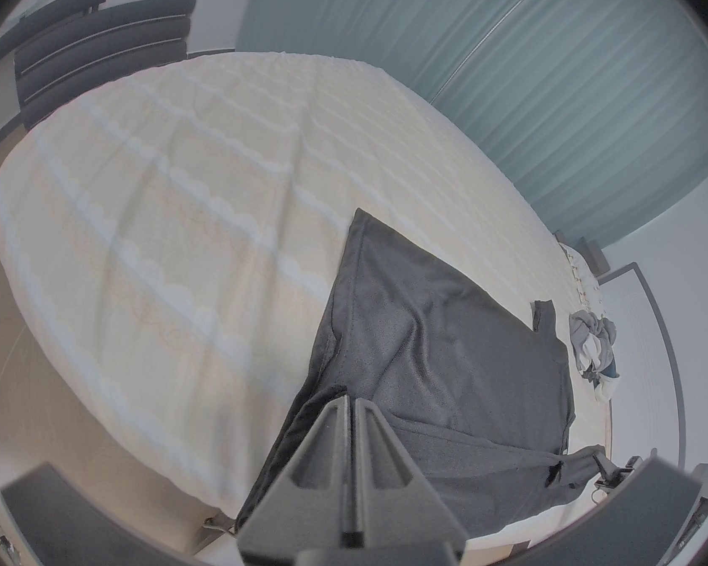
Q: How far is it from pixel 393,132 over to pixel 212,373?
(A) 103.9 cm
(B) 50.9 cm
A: B
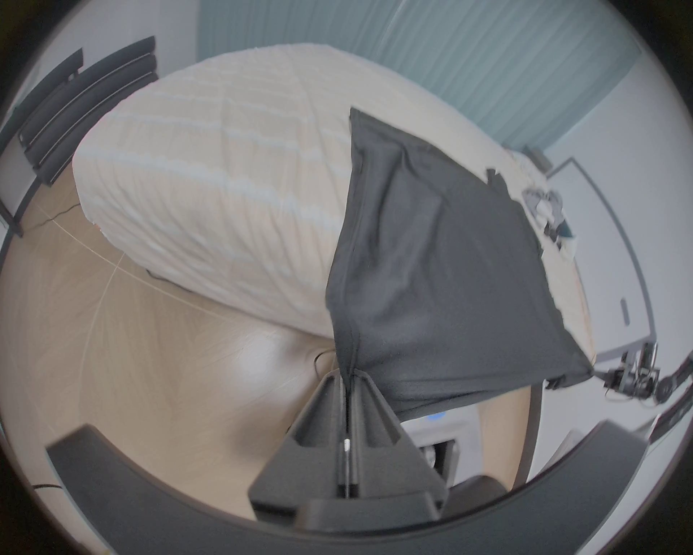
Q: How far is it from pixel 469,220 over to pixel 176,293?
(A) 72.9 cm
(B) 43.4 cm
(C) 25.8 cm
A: A
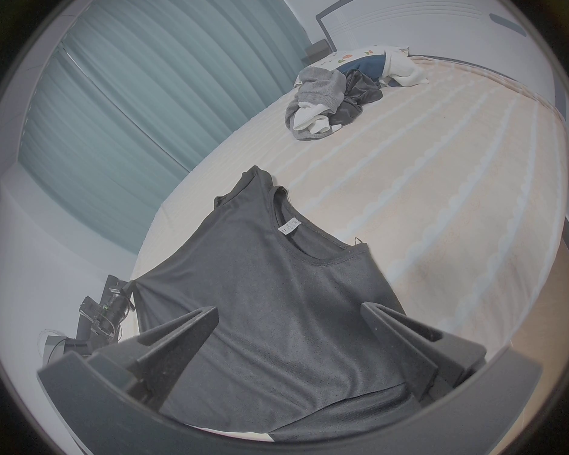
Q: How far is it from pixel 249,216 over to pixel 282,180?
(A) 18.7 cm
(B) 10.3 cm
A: B
